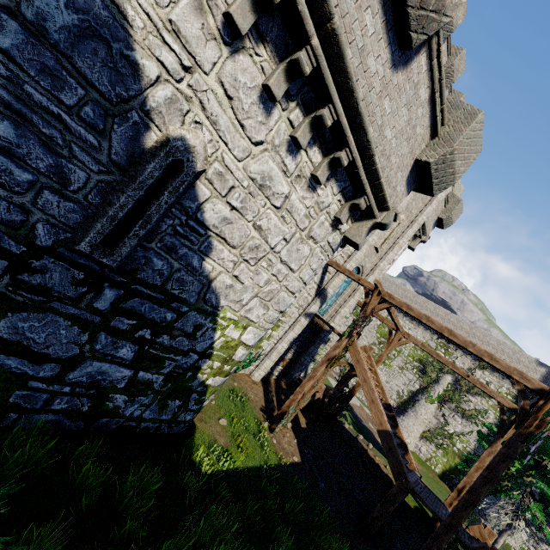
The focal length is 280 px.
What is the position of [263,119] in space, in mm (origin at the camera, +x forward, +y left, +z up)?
(4801, 203, 2723)

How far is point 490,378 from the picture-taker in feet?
101

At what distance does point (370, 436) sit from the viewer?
2352cm

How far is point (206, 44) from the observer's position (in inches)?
151

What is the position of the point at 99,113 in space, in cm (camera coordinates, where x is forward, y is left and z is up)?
(351, 224, 207)

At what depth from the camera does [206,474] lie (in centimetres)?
705

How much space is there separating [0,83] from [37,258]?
2060 mm

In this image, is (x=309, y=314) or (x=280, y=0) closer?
(x=280, y=0)

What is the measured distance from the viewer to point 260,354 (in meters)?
15.2

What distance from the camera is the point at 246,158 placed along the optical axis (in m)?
4.96

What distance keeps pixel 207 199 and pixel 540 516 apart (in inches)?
764

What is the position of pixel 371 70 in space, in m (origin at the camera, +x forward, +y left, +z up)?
(5.05, -1.78, 3.75)

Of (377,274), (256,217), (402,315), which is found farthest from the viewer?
(402,315)

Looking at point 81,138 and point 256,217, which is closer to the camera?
point 81,138

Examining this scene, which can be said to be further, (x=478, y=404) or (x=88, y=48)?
(x=478, y=404)

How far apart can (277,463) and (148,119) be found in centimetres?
1102

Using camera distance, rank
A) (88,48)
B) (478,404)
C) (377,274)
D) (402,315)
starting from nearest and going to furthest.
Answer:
(88,48)
(377,274)
(478,404)
(402,315)

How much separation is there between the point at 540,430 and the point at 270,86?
11.5 meters

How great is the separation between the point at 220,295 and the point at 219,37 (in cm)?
443

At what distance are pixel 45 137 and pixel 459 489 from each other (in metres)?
18.3

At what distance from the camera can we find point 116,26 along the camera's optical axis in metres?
3.24

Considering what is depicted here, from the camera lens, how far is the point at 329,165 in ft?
19.7

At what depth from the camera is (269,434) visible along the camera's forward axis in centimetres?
1141
